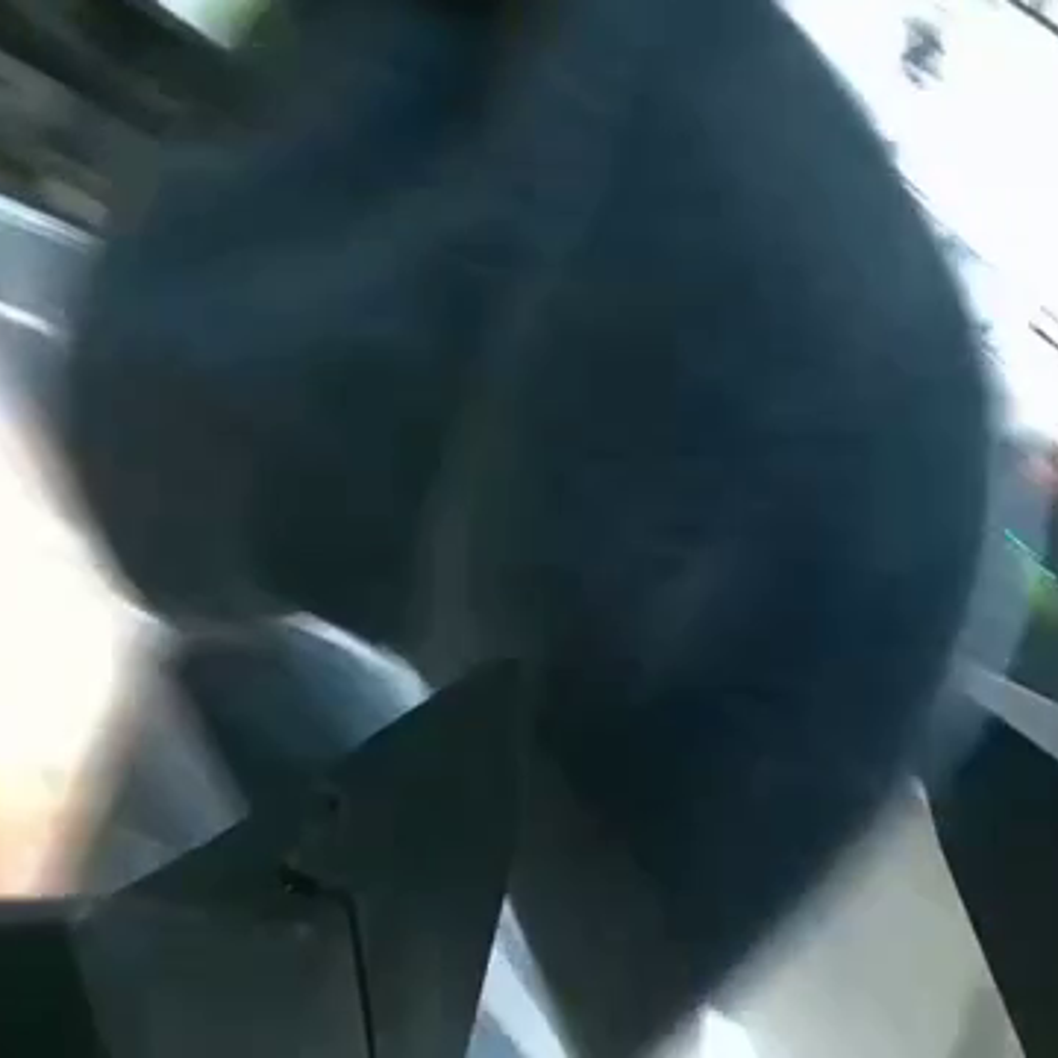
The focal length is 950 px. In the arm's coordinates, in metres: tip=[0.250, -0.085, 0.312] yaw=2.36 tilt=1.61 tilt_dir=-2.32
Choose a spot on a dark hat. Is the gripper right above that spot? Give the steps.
Dark hat: at (603, 504)
Where the gripper would land: (739, 691)
Error right in the image ≈ -0.024 m
Error up in the image ≈ 0.011 m
Image right, in the arm's axes = (cos(yaw), sin(yaw)) = (cos(2.36), sin(2.36)) = (-0.710, 0.704)
Image up, in the arm's axes = (-sin(yaw), cos(yaw)) = (-0.704, -0.710)
Move = error right × image right + error up × image up = -0.024 × (-0.710, 0.704) + 0.011 × (-0.704, -0.710) = (0.009, -0.025) m
Target = tip + move = (0.250, -0.085) + (0.009, -0.025) = (0.259, -0.110) m
Distance to move = √(0.009² + (-0.025)²) = 0.027 m
Lined up (within 0.02 m)? 0.027 ≥ 0.02, so no
